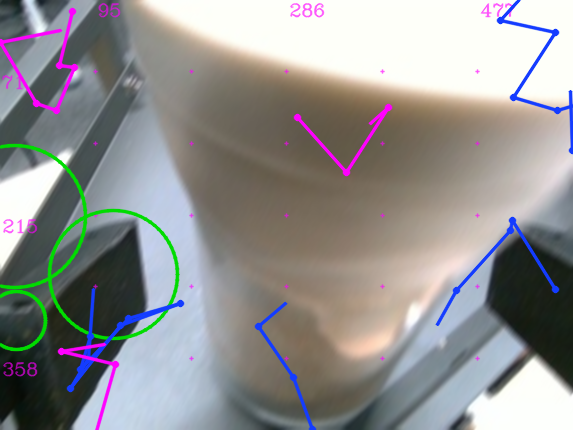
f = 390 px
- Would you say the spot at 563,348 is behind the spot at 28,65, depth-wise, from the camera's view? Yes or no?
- No
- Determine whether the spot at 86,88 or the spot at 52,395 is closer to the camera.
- The spot at 52,395
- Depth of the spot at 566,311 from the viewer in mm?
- ~73mm
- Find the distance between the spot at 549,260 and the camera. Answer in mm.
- ~76mm
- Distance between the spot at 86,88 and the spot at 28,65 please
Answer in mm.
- ~1502mm
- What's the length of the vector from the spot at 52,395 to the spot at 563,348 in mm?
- ~91mm
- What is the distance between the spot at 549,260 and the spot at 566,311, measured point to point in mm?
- ~10mm
